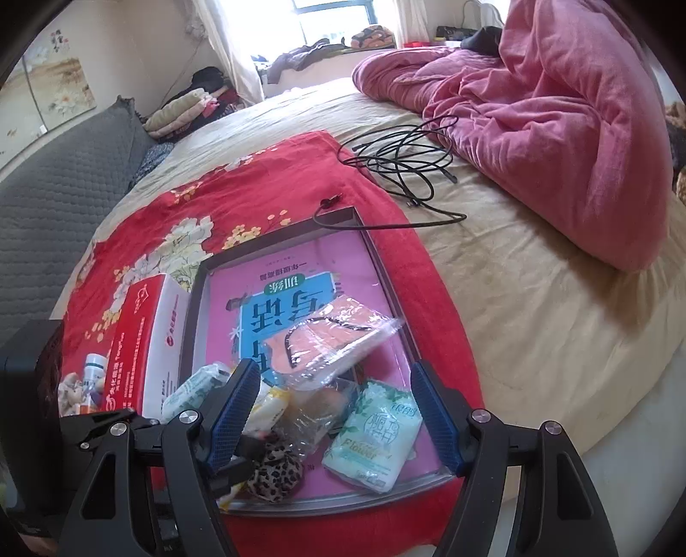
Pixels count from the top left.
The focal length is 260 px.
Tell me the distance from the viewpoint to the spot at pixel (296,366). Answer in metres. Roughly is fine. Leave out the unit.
0.18
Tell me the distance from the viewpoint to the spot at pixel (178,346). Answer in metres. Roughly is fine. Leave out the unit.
0.24
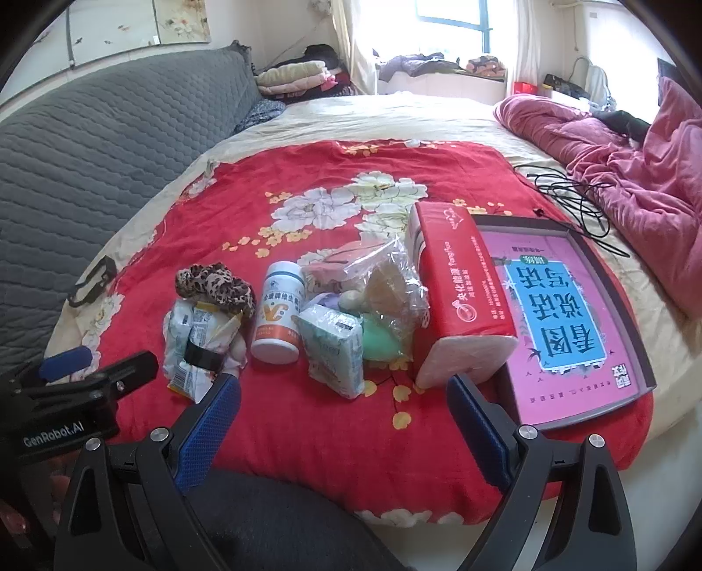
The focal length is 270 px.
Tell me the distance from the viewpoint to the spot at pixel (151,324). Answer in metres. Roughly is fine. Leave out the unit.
0.32
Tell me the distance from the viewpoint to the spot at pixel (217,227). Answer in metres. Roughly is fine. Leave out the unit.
0.46
